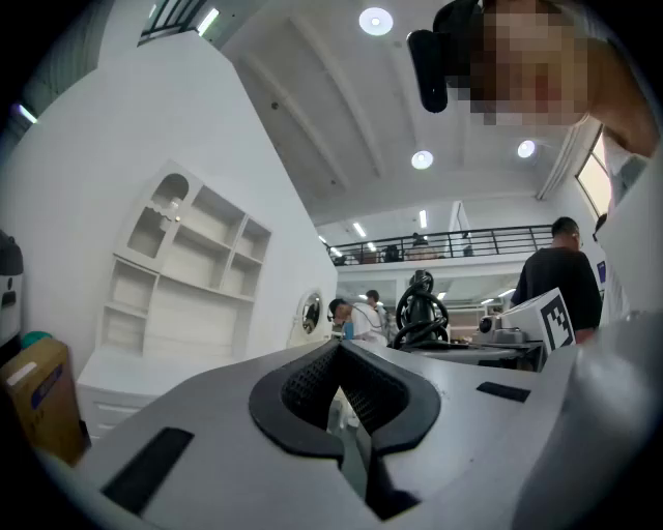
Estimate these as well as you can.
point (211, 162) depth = 39.3 in
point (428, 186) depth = 175.2 in
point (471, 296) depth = 171.8 in
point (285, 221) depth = 71.1 in
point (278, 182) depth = 67.2 in
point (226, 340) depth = 43.1 in
